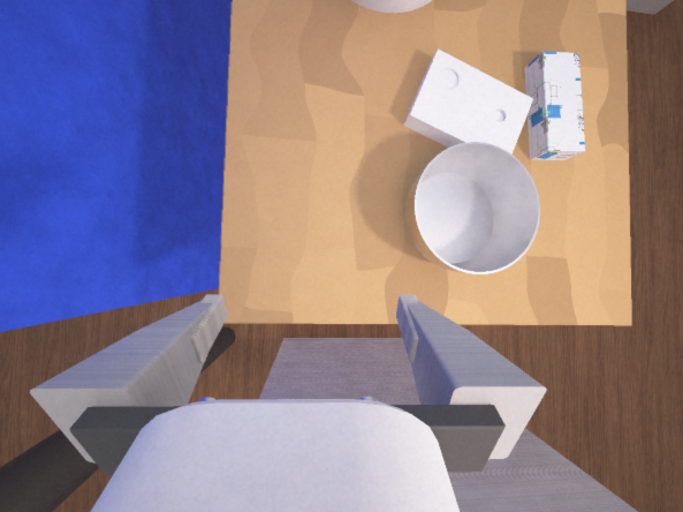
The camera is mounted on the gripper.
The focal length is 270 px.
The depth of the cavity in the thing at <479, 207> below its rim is 5.6 cm.
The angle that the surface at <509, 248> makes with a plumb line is 7 deg.
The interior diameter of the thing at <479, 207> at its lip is 13.5 cm.
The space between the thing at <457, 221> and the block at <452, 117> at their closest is 1.6 cm.
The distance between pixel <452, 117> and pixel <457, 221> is 12.4 cm.
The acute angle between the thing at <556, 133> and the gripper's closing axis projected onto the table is 88 deg.
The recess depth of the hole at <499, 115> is 0.5 cm.
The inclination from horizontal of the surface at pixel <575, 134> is 0 deg.
